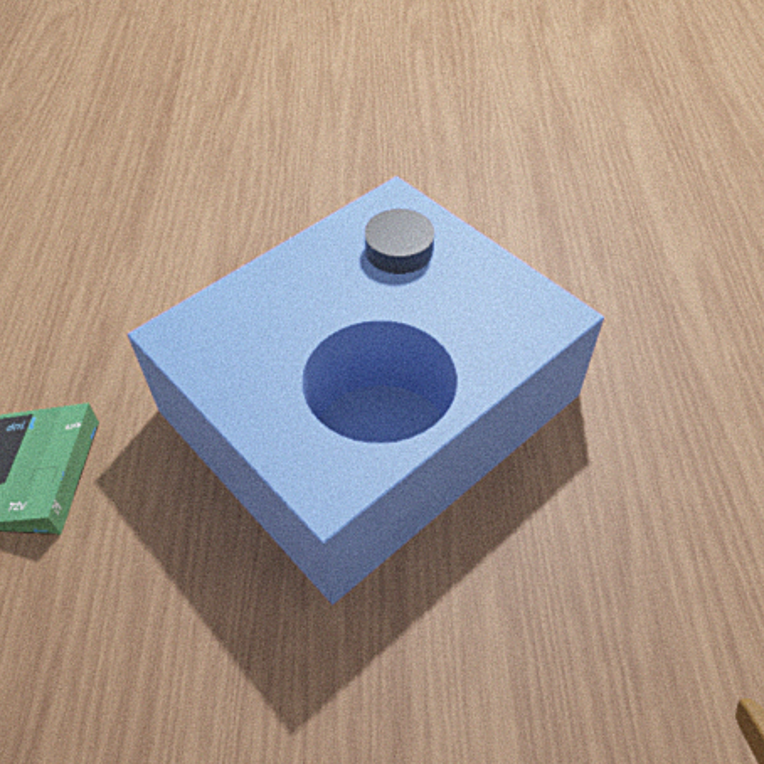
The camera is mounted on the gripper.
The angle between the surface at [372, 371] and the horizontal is 90 degrees.
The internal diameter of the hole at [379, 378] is 5.2 cm.
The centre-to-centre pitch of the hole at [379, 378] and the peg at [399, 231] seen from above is 6.2 cm.
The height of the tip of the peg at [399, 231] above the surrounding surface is 0.9 cm.
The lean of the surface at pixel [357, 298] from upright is 90 degrees.
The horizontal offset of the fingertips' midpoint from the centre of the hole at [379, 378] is 12.8 cm.
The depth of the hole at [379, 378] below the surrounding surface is 3.8 cm.
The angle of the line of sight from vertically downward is 38 degrees.
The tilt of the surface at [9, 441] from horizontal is 15 degrees.
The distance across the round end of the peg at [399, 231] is 2.6 cm.
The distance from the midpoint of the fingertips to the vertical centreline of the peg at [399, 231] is 19.0 cm.
